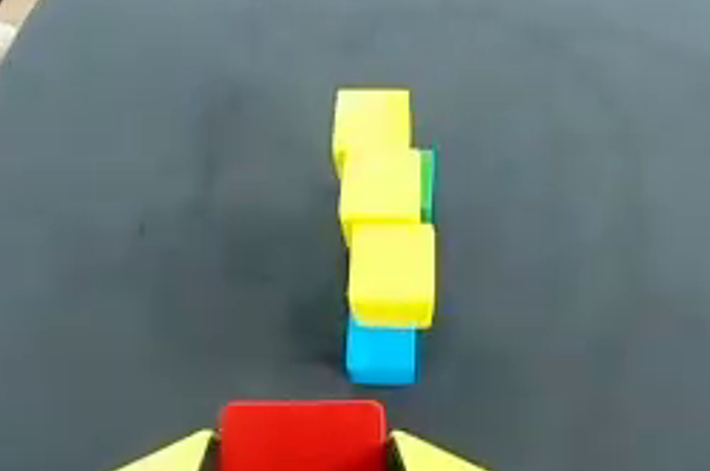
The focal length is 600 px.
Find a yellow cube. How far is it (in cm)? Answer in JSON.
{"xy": [390, 256], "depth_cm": 21.3}
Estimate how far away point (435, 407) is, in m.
0.267
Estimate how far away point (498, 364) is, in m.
0.272
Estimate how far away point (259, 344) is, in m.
0.297
